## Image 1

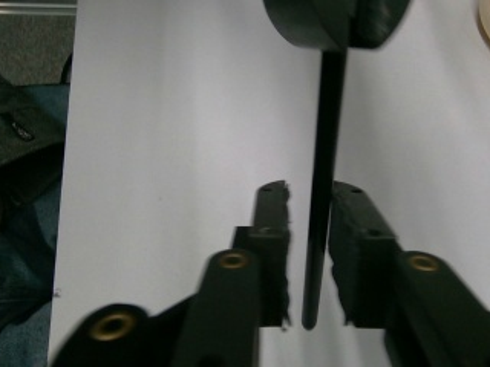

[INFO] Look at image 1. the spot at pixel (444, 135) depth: 18.0 cm.
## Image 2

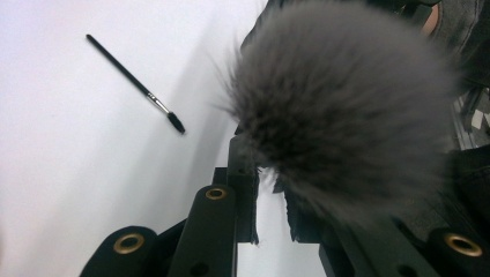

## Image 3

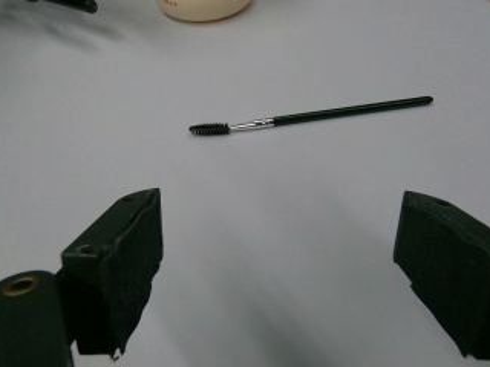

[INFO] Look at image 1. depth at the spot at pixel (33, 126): 23.0 cm.
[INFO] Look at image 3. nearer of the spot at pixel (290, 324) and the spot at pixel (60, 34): The spot at pixel (290, 324).
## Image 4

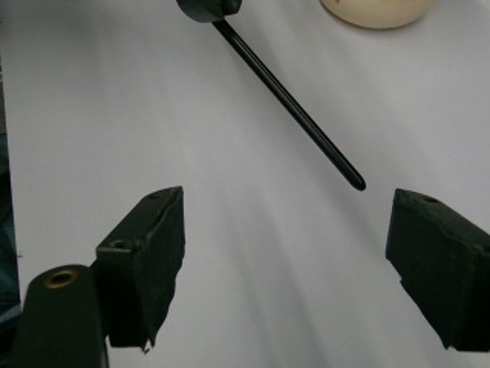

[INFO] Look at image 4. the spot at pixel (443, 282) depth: 7.5 cm.
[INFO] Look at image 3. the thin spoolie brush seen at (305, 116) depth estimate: 21.9 cm.
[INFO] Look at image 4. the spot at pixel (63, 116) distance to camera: 23.1 cm.
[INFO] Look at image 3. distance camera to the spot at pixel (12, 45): 31.6 cm.
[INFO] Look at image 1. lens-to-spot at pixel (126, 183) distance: 16.3 cm.
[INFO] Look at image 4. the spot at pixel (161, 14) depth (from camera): 27.5 cm.
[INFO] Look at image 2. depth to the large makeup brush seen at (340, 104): 6.2 cm.
